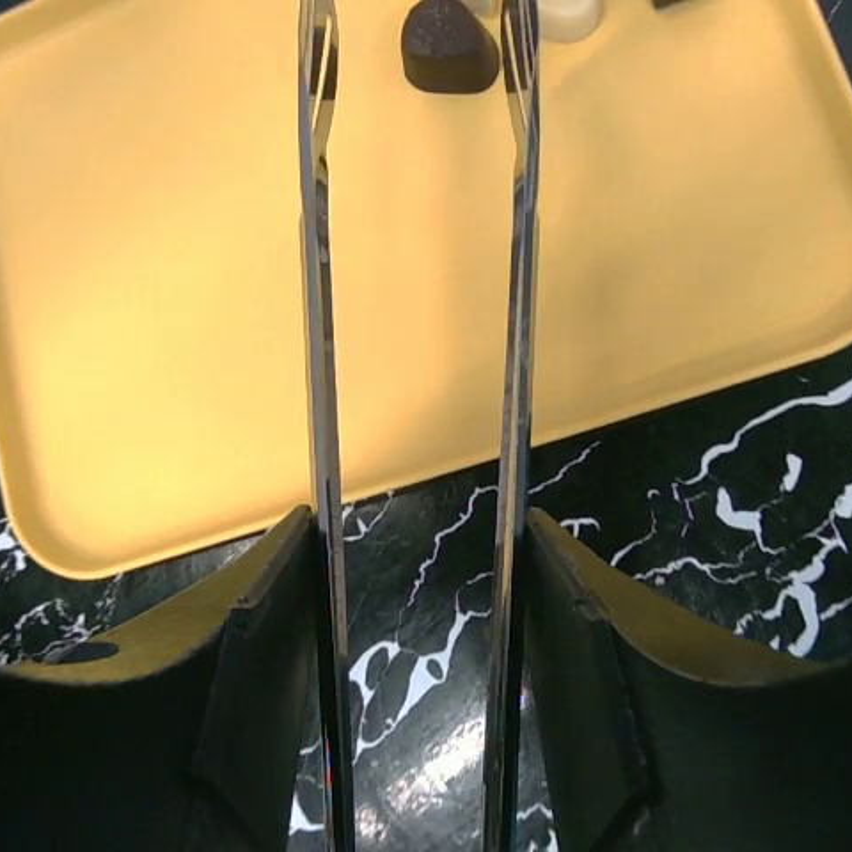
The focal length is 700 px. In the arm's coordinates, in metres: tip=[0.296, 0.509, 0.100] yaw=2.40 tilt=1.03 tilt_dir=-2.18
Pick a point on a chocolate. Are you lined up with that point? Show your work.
Chocolate: at (448, 45)
Going straight down, the gripper lands at: (473, 527)
Offset right in the image ≈ -0.002 m
Offset up in the image ≈ 0.155 m
Image right, in the arm's axes = (cos(yaw), sin(yaw)) = (cos(2.40), sin(2.40)) = (-0.737, 0.675)
Image up, in the arm's axes = (-sin(yaw), cos(yaw)) = (-0.675, -0.737)
Move = offset right × image right + offset up × image up = -0.002 × (-0.737, 0.675) + 0.155 × (-0.675, -0.737) = (-0.103, -0.116) m
New position = tip + move = (0.296, 0.509) + (-0.103, -0.116) = (0.193, 0.393) m
Length of the move = √((-0.103)² + (-0.116)²) = 0.155 m
Lined up (within 0.02 m)? 0.155 ≥ 0.02, so no
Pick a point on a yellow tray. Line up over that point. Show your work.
Yellow tray: at (725, 240)
Going straight down, the gripper lands at: (473, 527)
Offset right in the image ≈ 0.082 m
Offset up in the image ≈ 0.088 m
Image right, in the arm's axes = (cos(yaw), sin(yaw)) = (cos(2.40), sin(2.40)) = (-0.737, 0.675)
Image up, in the arm's axes = (-sin(yaw), cos(yaw)) = (-0.675, -0.737)
Move = offset right × image right + offset up × image up = 0.082 × (-0.737, 0.675) + 0.088 × (-0.675, -0.737) = (-0.120, -0.010) m
New position = tip + move = (0.296, 0.509) + (-0.120, -0.010) = (0.176, 0.499) m
Length of the move = √((-0.120)² + (-0.010)²) = 0.120 m
Lined up before the move (within 0.02 m)? 0.120 ≥ 0.02, so no
